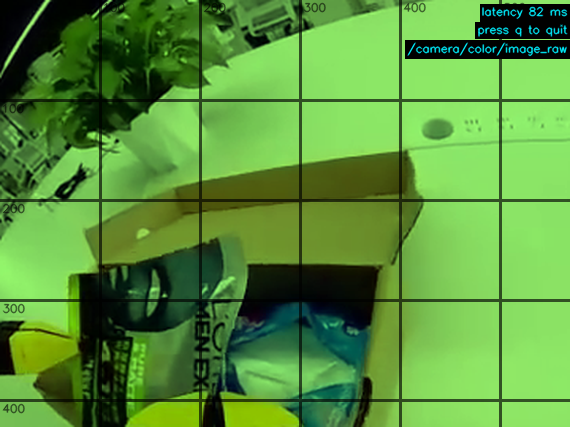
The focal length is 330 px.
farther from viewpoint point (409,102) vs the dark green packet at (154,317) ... point (409,102)
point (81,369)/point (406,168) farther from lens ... point (406,168)
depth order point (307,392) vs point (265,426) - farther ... point (307,392)
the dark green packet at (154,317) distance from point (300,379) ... 9.4 cm
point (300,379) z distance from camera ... 18.1 cm
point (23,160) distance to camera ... 433.1 cm
